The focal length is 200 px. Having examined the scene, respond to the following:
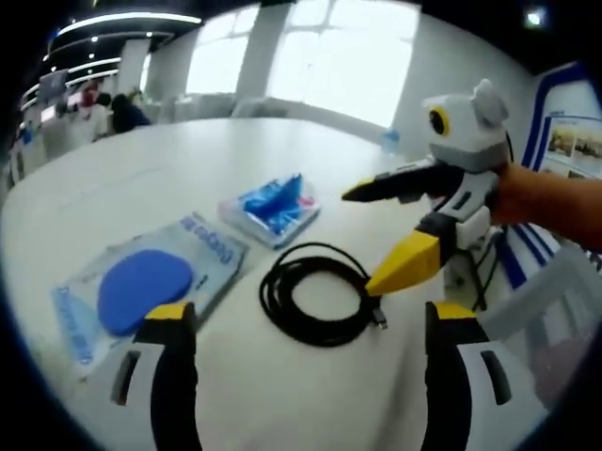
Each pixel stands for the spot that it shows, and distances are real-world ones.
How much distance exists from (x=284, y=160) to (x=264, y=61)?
269.4cm

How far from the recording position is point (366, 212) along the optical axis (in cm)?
37.3

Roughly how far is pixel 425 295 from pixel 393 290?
0.532 ft

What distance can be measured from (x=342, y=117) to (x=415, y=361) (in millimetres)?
2374

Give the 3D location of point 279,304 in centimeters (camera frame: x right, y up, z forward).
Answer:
(-2.6, -7.4, 16.4)

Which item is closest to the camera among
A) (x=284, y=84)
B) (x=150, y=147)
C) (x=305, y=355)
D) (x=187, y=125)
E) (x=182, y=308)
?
(x=182, y=308)

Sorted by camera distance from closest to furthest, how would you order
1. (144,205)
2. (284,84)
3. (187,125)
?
(144,205), (187,125), (284,84)

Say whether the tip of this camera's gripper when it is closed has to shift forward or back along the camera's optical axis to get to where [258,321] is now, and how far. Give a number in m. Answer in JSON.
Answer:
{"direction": "forward", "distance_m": 0.026}

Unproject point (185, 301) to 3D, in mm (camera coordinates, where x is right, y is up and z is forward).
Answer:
(-107, -70, 138)

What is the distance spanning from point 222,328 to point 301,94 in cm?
264.3

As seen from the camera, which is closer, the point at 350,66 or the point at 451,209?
the point at 451,209

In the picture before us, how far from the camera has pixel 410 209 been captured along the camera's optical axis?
17.74 inches

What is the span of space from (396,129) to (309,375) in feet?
7.442

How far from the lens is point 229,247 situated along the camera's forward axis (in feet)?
0.613

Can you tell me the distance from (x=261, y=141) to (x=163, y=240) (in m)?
0.583

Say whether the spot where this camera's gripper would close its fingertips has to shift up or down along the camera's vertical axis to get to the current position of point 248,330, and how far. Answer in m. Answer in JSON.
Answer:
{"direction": "down", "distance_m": 0.039}

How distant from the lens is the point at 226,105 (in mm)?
2041

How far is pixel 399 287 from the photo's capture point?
0.104m

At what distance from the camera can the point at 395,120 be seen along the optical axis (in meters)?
1.821

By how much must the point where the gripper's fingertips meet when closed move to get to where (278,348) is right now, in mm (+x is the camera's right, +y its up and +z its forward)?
(-21, -51, 10)

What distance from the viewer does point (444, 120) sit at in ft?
0.403

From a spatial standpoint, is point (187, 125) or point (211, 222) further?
point (187, 125)

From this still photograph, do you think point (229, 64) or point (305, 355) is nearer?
point (305, 355)

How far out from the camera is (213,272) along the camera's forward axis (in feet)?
0.556

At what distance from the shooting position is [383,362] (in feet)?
0.444

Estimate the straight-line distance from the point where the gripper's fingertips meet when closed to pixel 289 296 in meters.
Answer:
0.053

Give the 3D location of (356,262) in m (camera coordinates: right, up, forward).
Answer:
(0.055, -0.048, 0.221)
